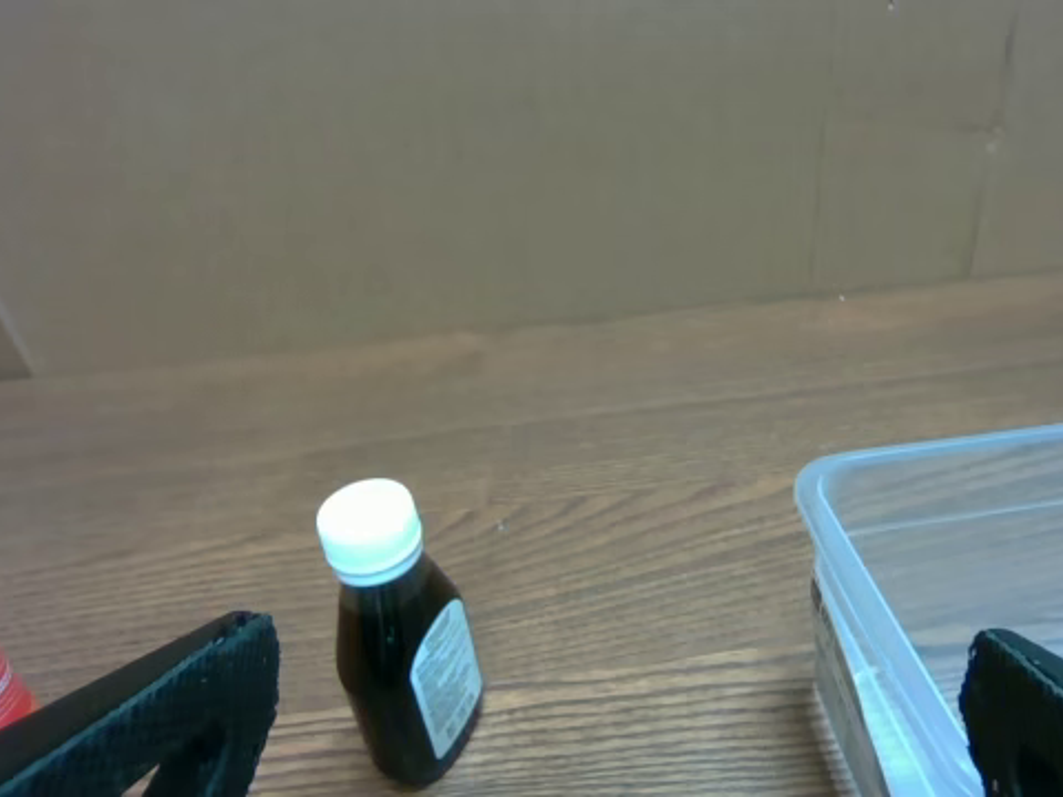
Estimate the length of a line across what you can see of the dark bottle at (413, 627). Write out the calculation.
Real span ≈ 4.2 cm
Endpoints: (336, 647), (463, 615)
Span in pixels = √((463 - 336)² + (647 - 615)²) = 131 px
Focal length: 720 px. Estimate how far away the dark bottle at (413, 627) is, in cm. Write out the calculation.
Distance = focal length · real span / span in pixels = 720 · 4.2 / 131 = 23.1 cm
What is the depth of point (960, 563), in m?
0.30
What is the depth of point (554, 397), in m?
0.51
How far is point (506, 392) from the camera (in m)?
0.52
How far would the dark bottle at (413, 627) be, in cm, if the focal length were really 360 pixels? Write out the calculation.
Distance = focal length · real span / span in pixels = 360 · 4.2 / 131 = 11.5 cm
